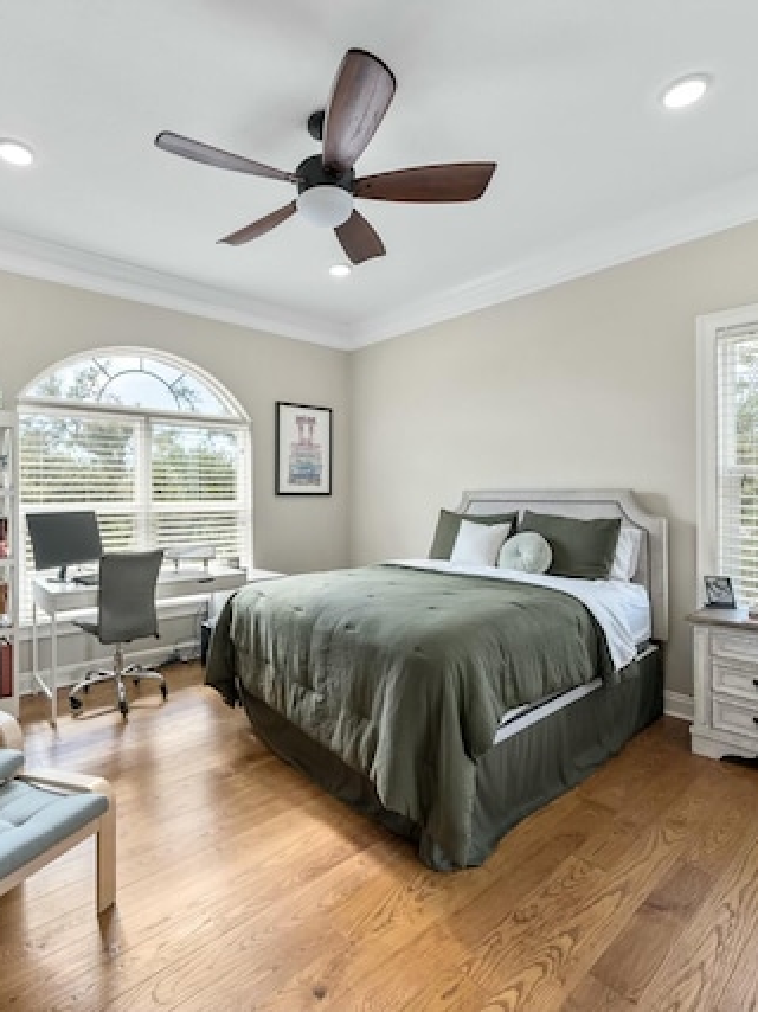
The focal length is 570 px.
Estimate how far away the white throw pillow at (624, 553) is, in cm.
322.3
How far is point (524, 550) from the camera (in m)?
3.299
